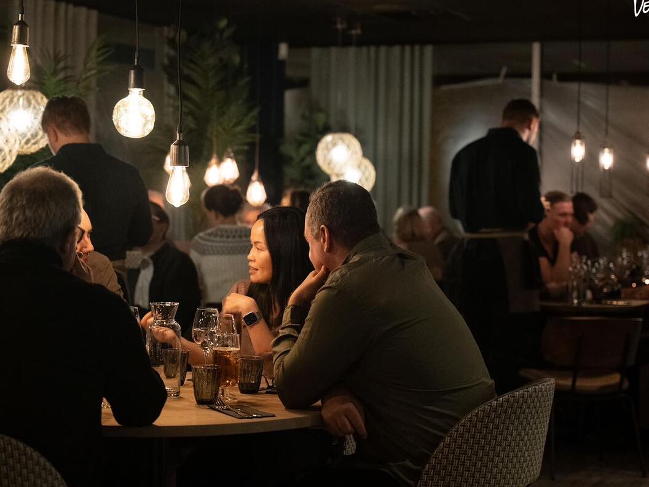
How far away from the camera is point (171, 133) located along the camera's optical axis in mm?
9997

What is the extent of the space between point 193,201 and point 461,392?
715 centimetres

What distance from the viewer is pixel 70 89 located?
7793 millimetres

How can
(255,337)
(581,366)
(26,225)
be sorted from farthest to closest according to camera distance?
(581,366)
(255,337)
(26,225)

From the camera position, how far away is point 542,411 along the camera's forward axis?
2.90 meters

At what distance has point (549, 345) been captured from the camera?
598 centimetres

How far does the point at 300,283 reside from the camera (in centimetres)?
394

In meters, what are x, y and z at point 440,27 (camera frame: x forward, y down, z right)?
(10.46, -2.18, 1.17)

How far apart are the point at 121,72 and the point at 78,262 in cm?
716

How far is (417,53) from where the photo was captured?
11.7 meters

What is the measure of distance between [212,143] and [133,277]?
2023mm

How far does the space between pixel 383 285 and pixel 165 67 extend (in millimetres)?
7630

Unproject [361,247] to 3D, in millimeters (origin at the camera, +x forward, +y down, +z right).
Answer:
(3165, 12, 112)

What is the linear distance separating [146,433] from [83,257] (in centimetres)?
143

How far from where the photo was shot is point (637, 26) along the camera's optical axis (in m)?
10.1

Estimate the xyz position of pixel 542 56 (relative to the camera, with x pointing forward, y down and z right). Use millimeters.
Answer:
(11478, -2072, 2411)

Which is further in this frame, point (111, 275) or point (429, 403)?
point (111, 275)

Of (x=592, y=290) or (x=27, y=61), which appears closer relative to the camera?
(x=27, y=61)

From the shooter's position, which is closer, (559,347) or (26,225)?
(26,225)

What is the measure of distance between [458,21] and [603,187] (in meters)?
2.73

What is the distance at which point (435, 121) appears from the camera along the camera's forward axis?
475 inches

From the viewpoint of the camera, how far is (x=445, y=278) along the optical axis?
8.18 m

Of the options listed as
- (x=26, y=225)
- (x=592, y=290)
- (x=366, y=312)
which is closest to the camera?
(x=26, y=225)
